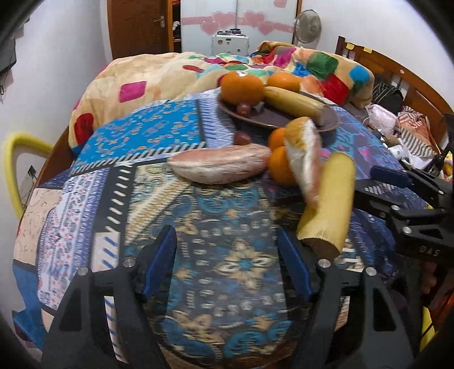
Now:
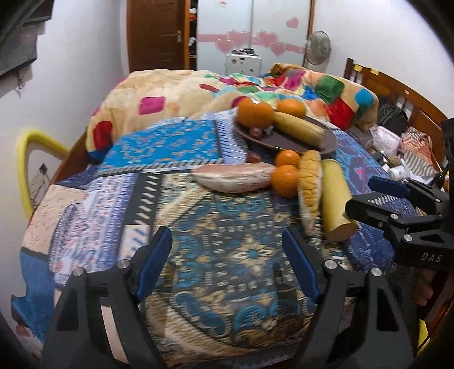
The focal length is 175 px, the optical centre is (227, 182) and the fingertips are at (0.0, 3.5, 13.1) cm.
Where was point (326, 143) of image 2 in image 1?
[326, 119]
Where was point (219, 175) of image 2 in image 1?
[200, 163]
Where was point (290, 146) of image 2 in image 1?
[285, 123]
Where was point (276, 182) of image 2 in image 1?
[271, 167]
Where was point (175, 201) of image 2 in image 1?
[149, 199]
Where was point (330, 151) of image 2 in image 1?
[331, 128]
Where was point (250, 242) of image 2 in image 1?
[242, 249]
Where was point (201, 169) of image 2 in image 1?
[179, 156]
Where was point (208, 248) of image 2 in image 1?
[189, 259]
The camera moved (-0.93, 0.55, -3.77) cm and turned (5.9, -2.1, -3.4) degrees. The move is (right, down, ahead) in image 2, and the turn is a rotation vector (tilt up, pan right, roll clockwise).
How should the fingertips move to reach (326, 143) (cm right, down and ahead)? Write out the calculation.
Same point in image 1: (326, 119)
Lens distortion: too large to triangulate
Depth ≈ 26.4 cm
Right of the camera ≈ 17.3 cm
Down from the camera ≈ -6.9 cm
From the fingertips = (right, down, depth) − fingertips = (17.3, -6.9, 26.4) − (0.0, 3.5, 13.1) = (17.3, -10.4, 13.3) cm
Between the fingers? no
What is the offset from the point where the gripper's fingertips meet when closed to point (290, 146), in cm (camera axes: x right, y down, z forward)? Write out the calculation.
Same point in image 1: (285, 123)
Lens distortion: small
With the camera's turn undone = (285, 123) rotated by (-5.9, 2.1, 3.4) degrees = (293, 145)
Shift in x = 293 − 290 = 3 px, too small to triangulate
Depth ≈ 26.1 cm
Right of the camera ≈ 10.0 cm
Down from the camera ≈ -5.9 cm
From the fingertips = (right, down, depth) − fingertips = (10.0, -5.9, 26.1) − (0.0, 3.5, 13.1) = (10.0, -9.4, 13.0) cm
Between the fingers? no
